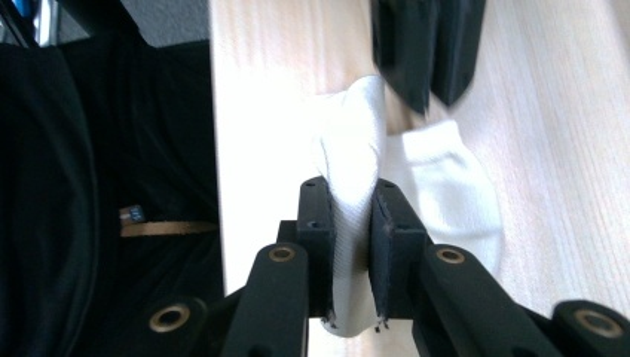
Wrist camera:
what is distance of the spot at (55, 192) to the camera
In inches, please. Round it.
9 inches
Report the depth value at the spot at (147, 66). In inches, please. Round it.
11 inches
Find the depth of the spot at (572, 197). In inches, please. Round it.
5 inches
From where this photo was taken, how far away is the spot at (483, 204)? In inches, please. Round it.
4 inches
